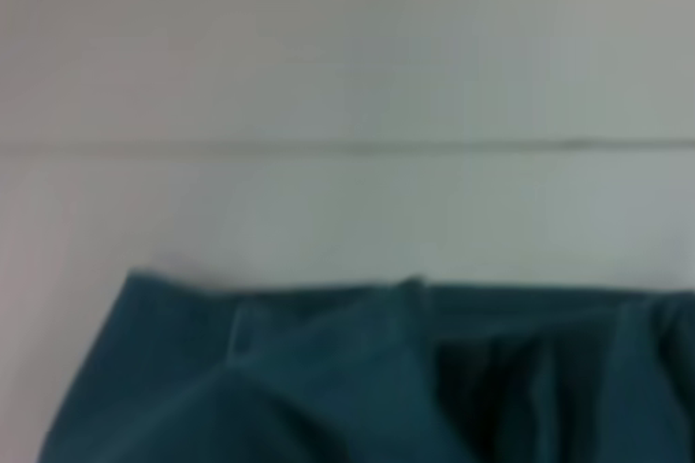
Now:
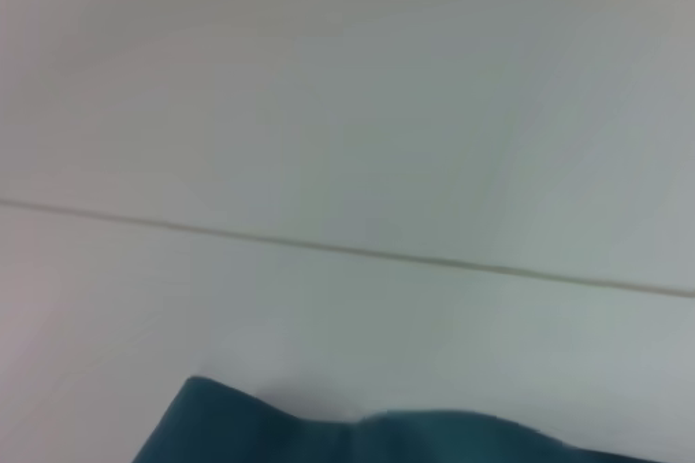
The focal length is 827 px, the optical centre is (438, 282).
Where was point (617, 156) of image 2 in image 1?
[470, 15]
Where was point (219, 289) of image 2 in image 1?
[157, 183]
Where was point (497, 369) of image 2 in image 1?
[373, 221]
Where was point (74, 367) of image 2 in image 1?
[55, 264]
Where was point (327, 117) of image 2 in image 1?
[229, 9]
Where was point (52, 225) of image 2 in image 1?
[19, 145]
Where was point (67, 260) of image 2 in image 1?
[36, 174]
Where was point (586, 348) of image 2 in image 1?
[440, 194]
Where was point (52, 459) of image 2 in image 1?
[50, 337]
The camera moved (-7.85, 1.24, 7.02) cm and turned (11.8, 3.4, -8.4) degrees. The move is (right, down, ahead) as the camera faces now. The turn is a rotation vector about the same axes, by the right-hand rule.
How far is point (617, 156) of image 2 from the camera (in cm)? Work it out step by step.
Match in image 1: (470, 15)
Lens distortion: small
Corrected for the turn = (470, 15) rotated by (-11.8, -3.4, 8.4) degrees = (445, 197)
Shift in x = 445 - 617 = -172 px
Pixels from centre = 445 - 438 = 7 px
Depth = (focal length * move right - pixels from centre * move ahead) / shift = (827 * (-7.85) - 7 * 7.02) / (-172) = (-6491.95 - 49.14) / (-172) = -6541.09 / (-172) = 38.0 cm
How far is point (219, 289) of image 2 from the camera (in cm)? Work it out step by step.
Match in image 1: (157, 183)
Lens distortion: small
Corrected for the turn = (157, 183) rotated by (-11.8, -3.4, 8.4) degrees = (109, 309)
Shift in x = 109 - 219 = -110 px
Pixels from centre = 109 - 438 = -329 px
Depth = (focal length * move right - pixels from centre * move ahead) / shift = (827 * (-7.85) - (-329) * 7.02) / (-110) = (-6491.95 - (-2309.58)) / (-110) = -4182.37 / (-110) = 38.0 cm
